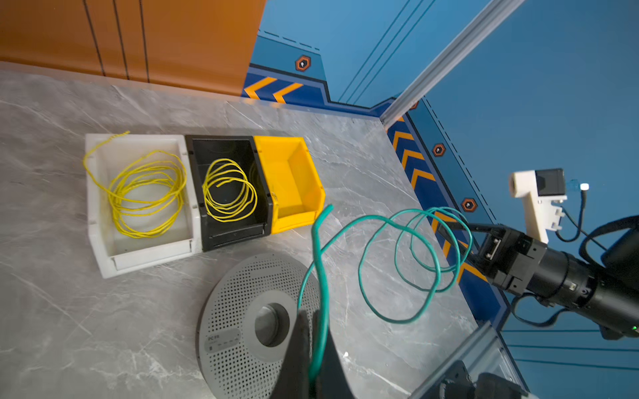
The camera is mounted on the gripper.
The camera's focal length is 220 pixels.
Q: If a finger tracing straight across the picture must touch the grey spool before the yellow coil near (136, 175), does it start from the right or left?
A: right
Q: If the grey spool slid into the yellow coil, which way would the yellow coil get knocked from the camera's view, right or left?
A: left
